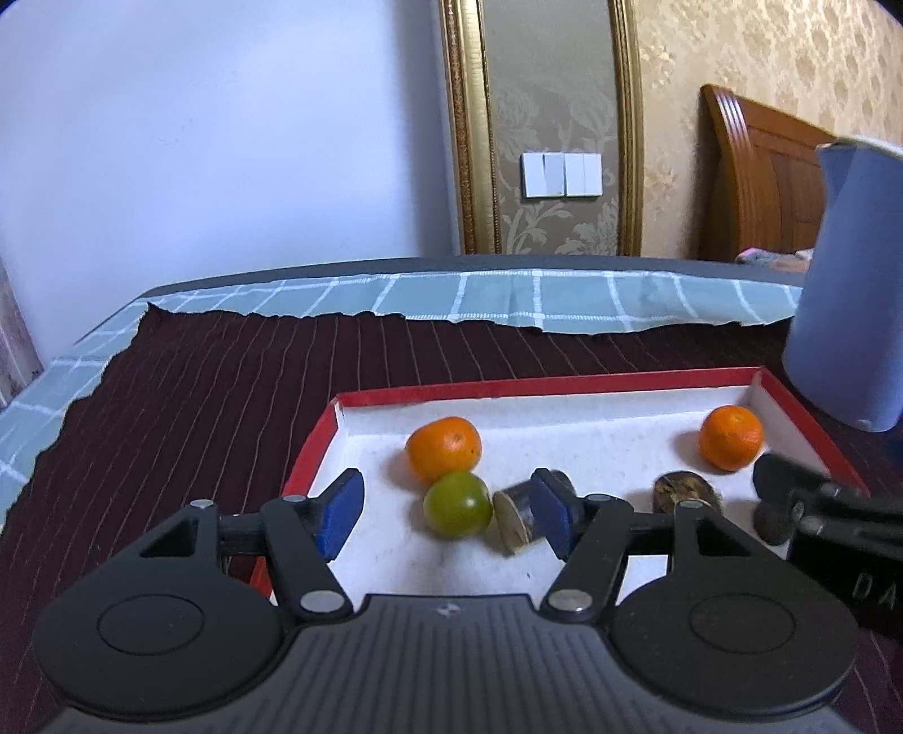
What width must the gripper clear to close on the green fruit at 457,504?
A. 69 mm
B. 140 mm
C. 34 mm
C
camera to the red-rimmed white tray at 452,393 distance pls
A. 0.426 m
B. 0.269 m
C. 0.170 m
B
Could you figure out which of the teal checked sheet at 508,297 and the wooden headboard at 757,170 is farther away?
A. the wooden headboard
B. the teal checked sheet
A
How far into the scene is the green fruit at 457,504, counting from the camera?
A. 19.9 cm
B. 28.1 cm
A
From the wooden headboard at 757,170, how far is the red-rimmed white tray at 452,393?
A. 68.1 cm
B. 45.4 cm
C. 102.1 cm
C
